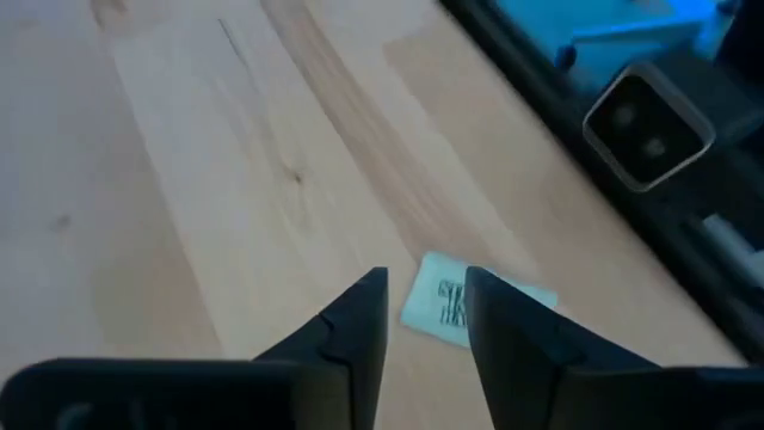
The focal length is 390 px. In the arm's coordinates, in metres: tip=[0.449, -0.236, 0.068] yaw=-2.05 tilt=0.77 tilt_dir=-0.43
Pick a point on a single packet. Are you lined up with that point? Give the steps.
Single packet: pixel (427, 299)
Going straight down, the gripper lands at: (417, 324)
Error right in the picture ~ 0.005 m
Error up in the picture ~ 0.010 m
Picture right, in the arm's axes = (cos(yaw), sin(yaw)) = (cos(-2.05), sin(-2.05)) = (-0.461, -0.887)
Picture up, in the arm's axes = (-sin(yaw), cos(yaw)) = (0.887, -0.461)
Move = error right * picture right + error up * picture up = 0.005 * (-0.461, -0.887) + 0.010 * (0.887, -0.461) = (0.007, -0.009) m
Goal = tip + move = (0.449, -0.236) + (0.007, -0.009) = (0.456, -0.245) m
Distance to move = sqrt(0.007**2 + (-0.009)**2) = 0.011 m
Lined up (within 0.02 m)? 0.011 < 0.02, so yes
